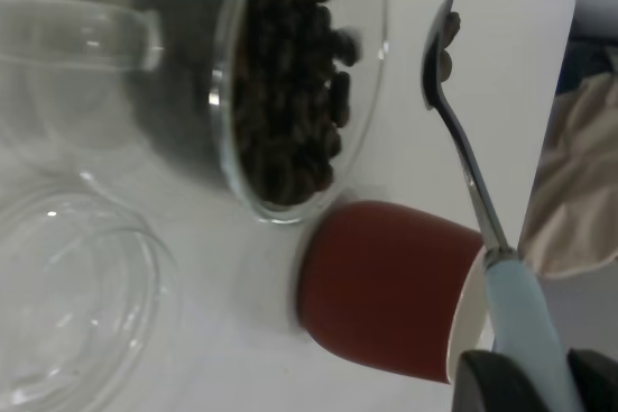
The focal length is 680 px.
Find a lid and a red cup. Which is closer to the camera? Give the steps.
Lid: pixel (55, 310), depth: about 23.4 cm
Red cup: pixel (391, 295), depth: about 34.7 cm
Comparison: 23.4 < 34.7
Closer to the camera: lid
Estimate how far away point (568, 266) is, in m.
1.062
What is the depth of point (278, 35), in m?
0.184
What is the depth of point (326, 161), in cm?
20.4
